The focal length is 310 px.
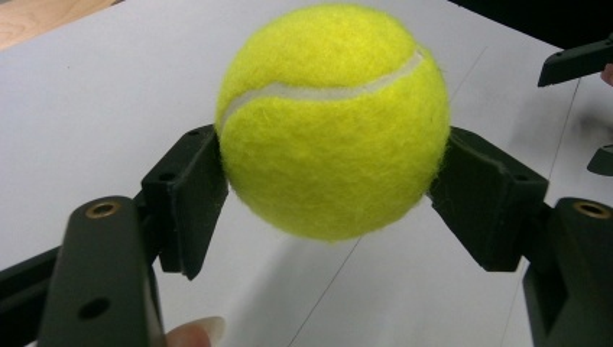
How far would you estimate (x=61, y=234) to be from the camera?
170 mm

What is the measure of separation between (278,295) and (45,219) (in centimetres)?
13.7

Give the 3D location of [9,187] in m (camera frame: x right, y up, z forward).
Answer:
(-0.173, -0.008, 0.181)

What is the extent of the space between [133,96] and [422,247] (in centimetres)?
22.8

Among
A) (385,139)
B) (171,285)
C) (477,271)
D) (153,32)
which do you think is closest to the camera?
(385,139)

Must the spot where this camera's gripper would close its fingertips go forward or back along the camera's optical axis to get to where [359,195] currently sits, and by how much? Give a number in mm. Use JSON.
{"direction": "back", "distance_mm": 43}

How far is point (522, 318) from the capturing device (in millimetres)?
178

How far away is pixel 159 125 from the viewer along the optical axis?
21.9cm

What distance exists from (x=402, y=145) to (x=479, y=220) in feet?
0.102

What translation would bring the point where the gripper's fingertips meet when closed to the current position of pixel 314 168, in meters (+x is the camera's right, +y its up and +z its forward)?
(-0.003, -0.004, -0.046)

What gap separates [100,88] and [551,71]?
33.2 centimetres

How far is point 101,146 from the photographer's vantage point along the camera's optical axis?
20.3 centimetres

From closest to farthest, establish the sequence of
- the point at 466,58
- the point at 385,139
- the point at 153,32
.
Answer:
the point at 385,139, the point at 153,32, the point at 466,58

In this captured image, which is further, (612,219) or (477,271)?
(477,271)

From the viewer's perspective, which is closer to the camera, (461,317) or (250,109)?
(250,109)

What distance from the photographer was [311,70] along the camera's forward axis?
60mm

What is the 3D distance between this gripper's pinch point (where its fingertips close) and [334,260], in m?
0.093

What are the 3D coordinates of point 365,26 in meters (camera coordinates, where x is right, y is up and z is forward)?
(0.012, 0.030, 0.063)

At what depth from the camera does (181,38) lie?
274mm

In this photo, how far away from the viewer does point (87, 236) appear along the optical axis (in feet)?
0.200

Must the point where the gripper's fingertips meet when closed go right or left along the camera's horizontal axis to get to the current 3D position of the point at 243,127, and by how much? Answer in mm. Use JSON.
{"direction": "left", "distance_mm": 18}

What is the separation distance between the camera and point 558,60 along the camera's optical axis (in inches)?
8.75

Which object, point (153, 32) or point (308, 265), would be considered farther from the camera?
point (153, 32)

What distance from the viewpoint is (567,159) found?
10.00 inches

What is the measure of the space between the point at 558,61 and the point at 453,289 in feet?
0.592

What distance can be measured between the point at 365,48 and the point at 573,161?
28.3 centimetres

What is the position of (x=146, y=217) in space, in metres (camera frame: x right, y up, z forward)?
(-0.036, -0.010, 0.070)
